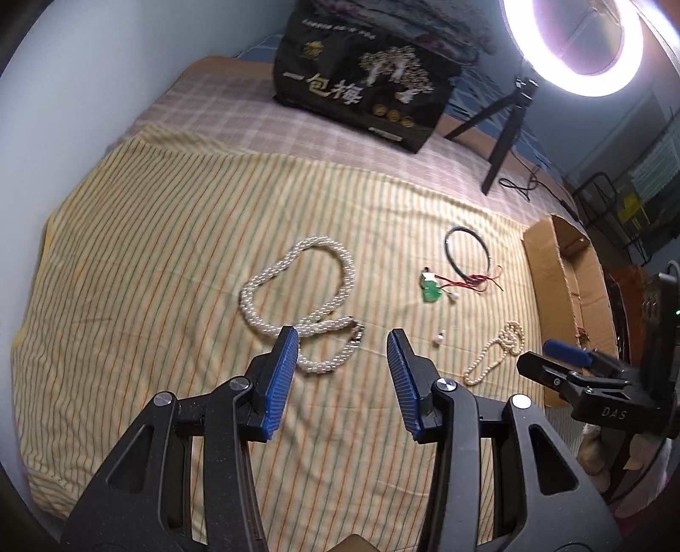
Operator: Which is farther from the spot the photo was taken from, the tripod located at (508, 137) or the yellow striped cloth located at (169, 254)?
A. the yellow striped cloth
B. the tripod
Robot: B.
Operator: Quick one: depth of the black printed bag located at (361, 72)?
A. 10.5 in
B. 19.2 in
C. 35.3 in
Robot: A.
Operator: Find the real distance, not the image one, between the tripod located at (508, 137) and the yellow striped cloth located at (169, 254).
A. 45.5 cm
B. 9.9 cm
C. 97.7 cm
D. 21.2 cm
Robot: A.
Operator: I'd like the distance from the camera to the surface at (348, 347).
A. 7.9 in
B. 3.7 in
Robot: A.
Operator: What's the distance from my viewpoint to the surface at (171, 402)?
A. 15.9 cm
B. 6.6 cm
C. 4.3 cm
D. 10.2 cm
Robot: B.
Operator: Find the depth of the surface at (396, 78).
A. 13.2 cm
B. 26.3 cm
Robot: B.
